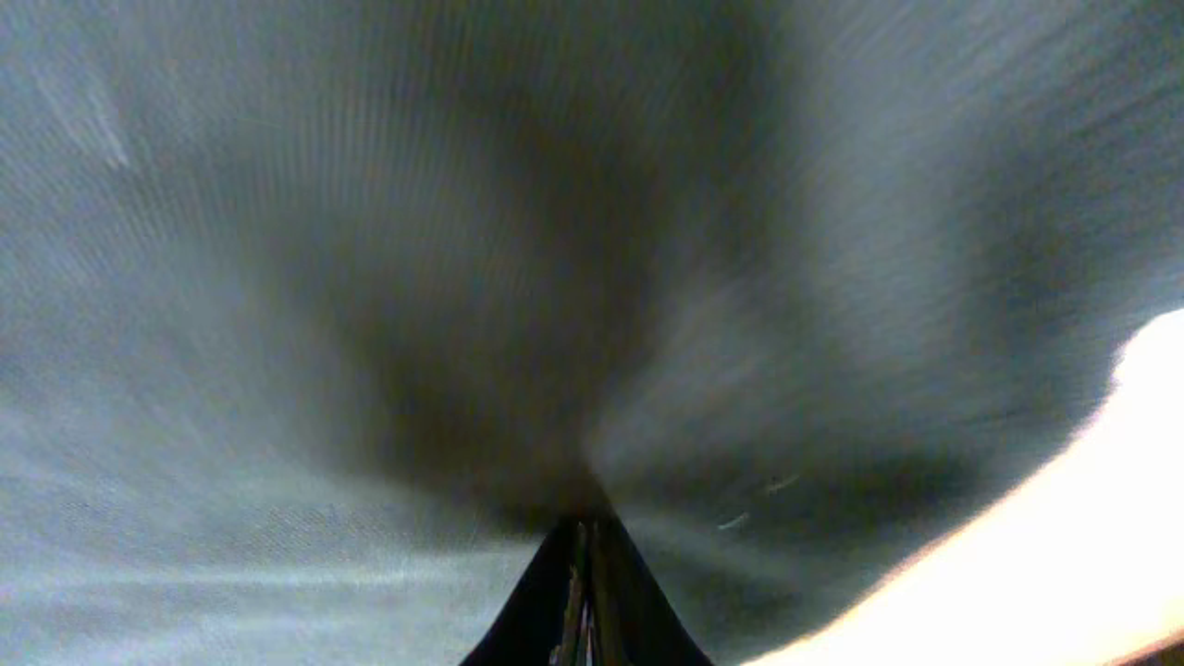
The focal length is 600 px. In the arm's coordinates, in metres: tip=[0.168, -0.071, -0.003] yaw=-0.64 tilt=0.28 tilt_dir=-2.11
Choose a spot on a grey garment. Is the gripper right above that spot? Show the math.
Grey garment: at (467, 265)
Where the gripper would land: (584, 518)
Offset right in the picture ≈ -0.013 m
Offset up in the picture ≈ 0.050 m
Picture right, in the arm's axes = (cos(yaw), sin(yaw)) = (cos(-0.64), sin(-0.64)) = (0.802, -0.597)
Picture up, in the arm's axes = (-sin(yaw), cos(yaw)) = (0.597, 0.802)
Move = offset right × picture right + offset up × picture up = -0.013 × (0.802, -0.597) + 0.050 × (0.597, 0.802) = (0.019, 0.048) m
Target = tip + move = (0.168, -0.071) + (0.019, 0.048) = (0.187, -0.023) m
Distance to move = √(0.019² + 0.048²) = 0.052 m
Lined up (within 0.02 m)? 0.052 ≥ 0.02, so no
